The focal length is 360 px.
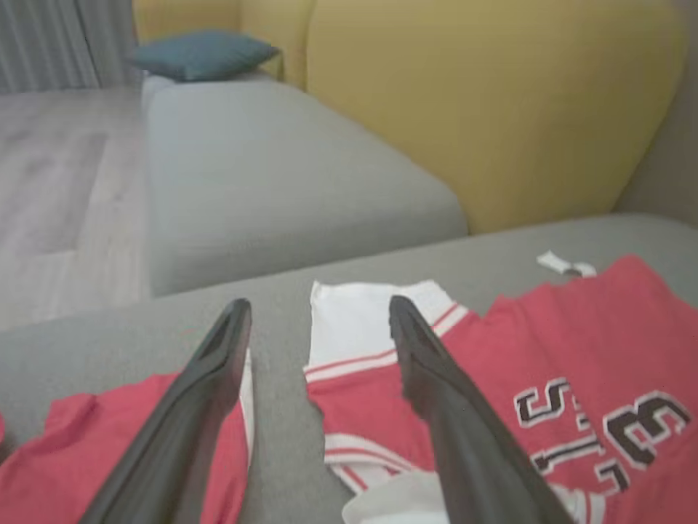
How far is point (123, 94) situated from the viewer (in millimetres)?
2561

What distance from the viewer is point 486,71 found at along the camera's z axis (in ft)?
2.14

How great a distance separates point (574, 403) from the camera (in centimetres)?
25.7

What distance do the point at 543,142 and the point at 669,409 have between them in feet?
1.48

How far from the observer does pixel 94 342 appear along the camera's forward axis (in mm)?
292

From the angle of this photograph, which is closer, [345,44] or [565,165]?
[565,165]

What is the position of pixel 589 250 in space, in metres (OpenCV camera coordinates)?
(0.309, -0.014, 0.479)

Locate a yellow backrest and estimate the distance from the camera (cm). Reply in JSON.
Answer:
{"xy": [491, 109], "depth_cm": 65.2}

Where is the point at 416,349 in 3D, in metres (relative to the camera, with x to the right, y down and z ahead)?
(0.015, 0.020, 0.083)

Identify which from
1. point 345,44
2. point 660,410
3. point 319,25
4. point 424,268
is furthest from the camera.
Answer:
point 319,25

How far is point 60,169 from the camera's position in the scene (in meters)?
1.42

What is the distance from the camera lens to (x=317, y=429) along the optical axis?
0.782ft

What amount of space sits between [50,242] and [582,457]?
1.33 metres

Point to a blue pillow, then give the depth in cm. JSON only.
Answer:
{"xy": [201, 54], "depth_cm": 132.5}

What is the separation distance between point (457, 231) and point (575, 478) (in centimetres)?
51.1

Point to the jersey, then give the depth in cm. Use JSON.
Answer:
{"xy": [579, 350], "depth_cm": 30.7}

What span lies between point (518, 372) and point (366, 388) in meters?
0.11

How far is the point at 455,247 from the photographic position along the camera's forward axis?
46.9 centimetres

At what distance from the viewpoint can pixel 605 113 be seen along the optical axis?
0.59 meters
